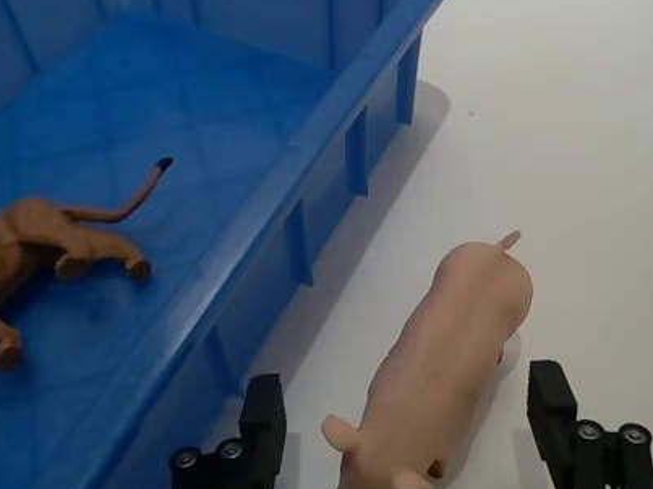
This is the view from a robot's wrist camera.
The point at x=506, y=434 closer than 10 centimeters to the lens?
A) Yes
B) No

B

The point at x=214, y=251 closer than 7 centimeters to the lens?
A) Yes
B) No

B

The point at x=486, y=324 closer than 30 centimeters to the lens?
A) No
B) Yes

B

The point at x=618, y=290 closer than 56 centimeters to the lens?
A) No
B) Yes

B

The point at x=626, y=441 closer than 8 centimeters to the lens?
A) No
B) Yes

A

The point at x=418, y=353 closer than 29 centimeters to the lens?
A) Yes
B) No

A

